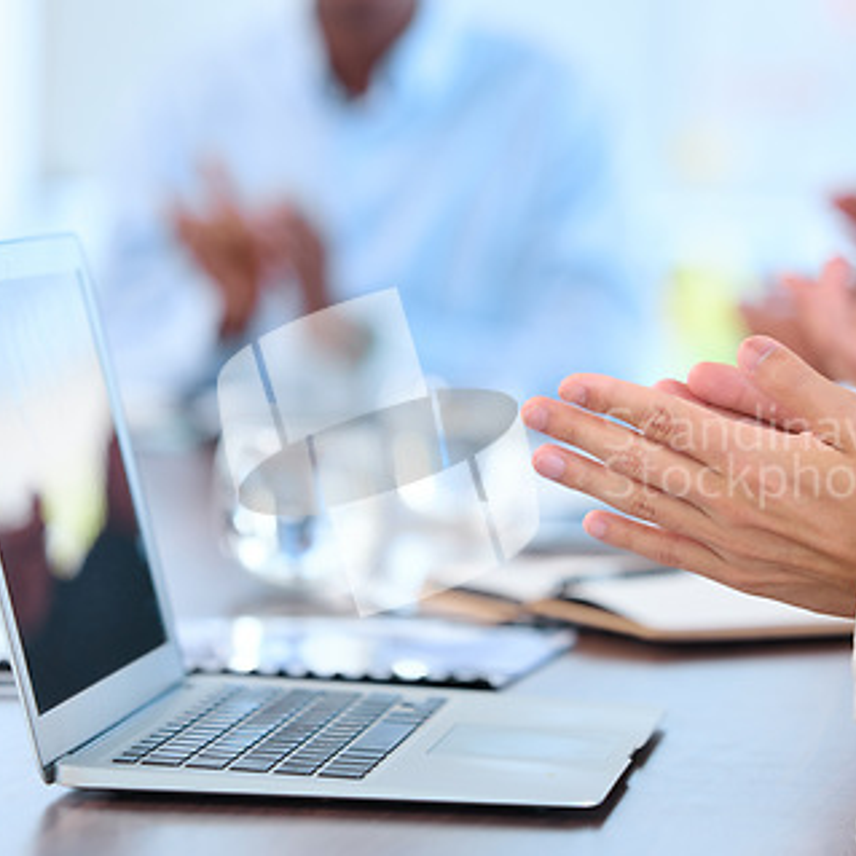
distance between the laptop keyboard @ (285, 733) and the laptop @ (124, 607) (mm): 82
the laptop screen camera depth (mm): 832
